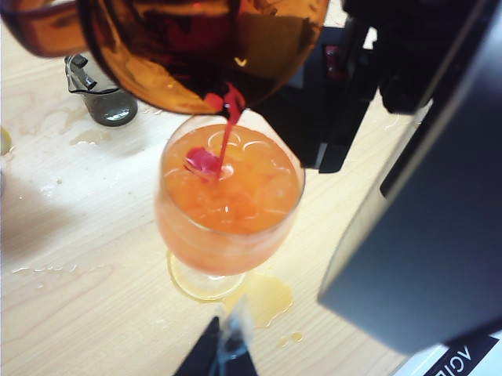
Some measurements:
(1) Compute the distance along the gripper's forward axis from the finger tips to the amber measuring cup at 196,47.
A: 0.02 m
B: 0.05 m
Solution: B
(2) What is the current distance between the fingertips and the goblet at 227,204?
A: 0.07 m
B: 0.02 m
C: 0.05 m
D: 0.03 m
Solution: A
(3) Which way and how far, horizontally and vertically, to line the fingers up with the amber measuring cup at 196,47?
A: left: 0.01 m, down: 0.06 m
B: left: 0.01 m, up: 0.06 m
Solution: B
